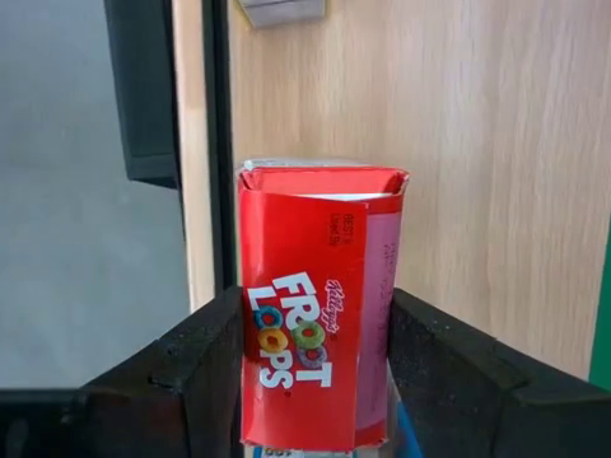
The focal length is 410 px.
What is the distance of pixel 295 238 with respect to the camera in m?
0.092

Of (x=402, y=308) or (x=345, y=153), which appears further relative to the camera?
(x=345, y=153)

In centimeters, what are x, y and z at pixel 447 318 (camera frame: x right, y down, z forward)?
(3.0, 1.9, 8.8)

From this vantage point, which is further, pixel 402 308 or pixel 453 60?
pixel 453 60

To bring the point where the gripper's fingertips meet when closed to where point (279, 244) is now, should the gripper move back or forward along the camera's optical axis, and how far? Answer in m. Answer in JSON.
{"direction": "back", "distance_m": 0.017}

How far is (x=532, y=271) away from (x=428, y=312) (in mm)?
165

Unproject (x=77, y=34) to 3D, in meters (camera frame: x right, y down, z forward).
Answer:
(-0.587, -0.499, 1.016)

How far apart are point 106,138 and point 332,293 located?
1.139 m

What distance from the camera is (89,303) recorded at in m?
1.158

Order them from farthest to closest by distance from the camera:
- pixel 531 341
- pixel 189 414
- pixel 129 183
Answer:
pixel 129 183 > pixel 531 341 > pixel 189 414

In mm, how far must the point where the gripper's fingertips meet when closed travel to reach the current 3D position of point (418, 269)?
131

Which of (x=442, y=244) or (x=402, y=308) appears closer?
(x=402, y=308)

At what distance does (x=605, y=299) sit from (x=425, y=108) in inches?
6.94

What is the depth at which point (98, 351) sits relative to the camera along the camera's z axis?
46.73 inches

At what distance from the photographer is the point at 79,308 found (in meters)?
1.163

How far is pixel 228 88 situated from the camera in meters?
0.215

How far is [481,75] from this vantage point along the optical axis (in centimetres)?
20.9

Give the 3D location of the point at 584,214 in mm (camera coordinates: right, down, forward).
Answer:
(143, -7, 220)

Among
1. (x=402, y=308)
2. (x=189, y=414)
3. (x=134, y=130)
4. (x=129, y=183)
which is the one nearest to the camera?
(x=189, y=414)

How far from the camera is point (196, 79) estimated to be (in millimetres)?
234

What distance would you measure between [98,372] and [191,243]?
1.173 meters

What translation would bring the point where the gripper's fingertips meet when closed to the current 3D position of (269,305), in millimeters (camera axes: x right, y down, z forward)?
(-11, -2, -15)

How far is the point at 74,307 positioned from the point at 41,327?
134 mm

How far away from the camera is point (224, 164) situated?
0.231m

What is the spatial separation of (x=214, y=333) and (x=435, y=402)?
4.4cm

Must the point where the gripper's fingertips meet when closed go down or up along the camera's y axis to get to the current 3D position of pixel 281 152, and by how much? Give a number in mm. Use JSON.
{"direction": "up", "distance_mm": 61}

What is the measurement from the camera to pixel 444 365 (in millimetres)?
76
